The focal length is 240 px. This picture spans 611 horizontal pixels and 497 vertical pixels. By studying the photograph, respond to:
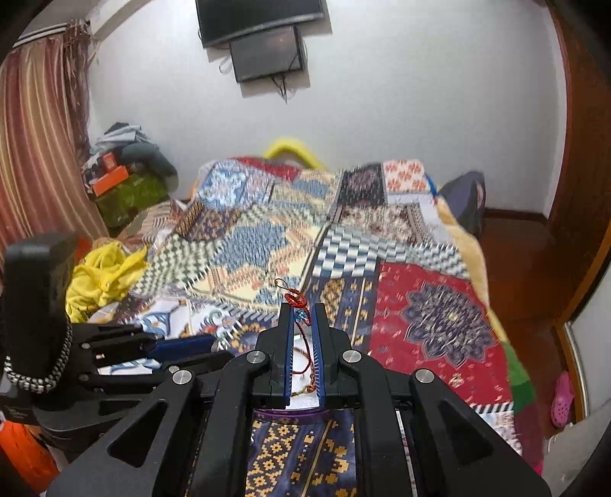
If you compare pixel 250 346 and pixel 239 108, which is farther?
pixel 239 108

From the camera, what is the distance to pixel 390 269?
0.30m

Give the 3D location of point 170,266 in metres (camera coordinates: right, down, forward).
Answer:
(-0.289, 0.030, 0.482)

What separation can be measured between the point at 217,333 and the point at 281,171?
0.61 metres

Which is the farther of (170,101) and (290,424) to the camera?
(170,101)

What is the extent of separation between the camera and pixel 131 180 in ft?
4.21

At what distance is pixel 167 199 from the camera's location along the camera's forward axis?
170.8cm

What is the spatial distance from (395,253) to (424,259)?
0.167ft

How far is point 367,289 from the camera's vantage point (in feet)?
0.89

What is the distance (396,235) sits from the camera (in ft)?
1.45

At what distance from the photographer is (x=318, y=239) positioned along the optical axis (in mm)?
370

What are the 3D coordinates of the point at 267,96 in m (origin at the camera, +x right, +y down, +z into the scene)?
(-0.178, -0.916, 1.161)

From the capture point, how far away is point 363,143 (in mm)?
1241

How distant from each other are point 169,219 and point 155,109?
1.04 meters

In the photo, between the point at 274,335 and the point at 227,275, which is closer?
the point at 274,335

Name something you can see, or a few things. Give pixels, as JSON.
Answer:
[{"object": "red cord", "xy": [294, 298]}]

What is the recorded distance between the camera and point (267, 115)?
1.24 m

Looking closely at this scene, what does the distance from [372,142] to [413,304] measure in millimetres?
1249
